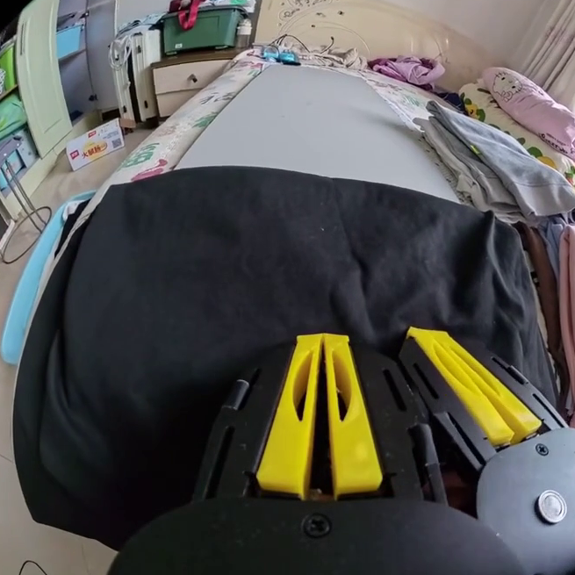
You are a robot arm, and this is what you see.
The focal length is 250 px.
1. does the camera sit more than 0.02 meters from point (215, 504)
(Y/N)
Y
2. Straight-line distance, point (215, 504) to point (317, 188)?
0.287 meters
3. Give me the direct distance from point (339, 218) to point (186, 384).
0.207 meters
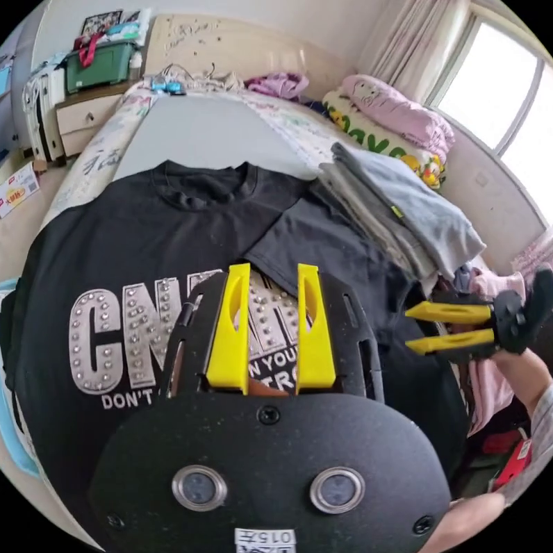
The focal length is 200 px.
4. does the camera sit more than 0.2 meters from point (172, 121)
(Y/N)
Y
5. Straight-line distance, point (332, 267) to point (172, 121)?
0.646 meters
6. Give me the direct distance from point (245, 139) to point (403, 374).
0.640 meters
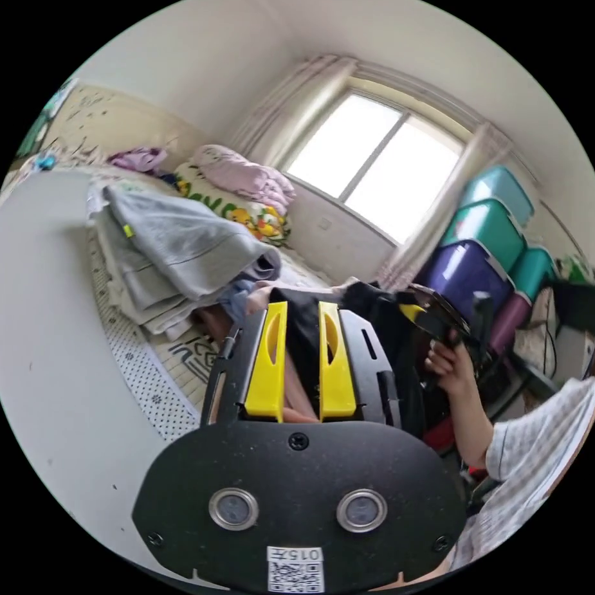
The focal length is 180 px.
7. does the camera sit more than 2 meters from point (413, 200)
(Y/N)
N
8. Straight-line distance, point (249, 139) to point (168, 161)?
0.834 meters
9. Give me the direct distance from point (413, 200) to point (339, 340).
1.869 meters
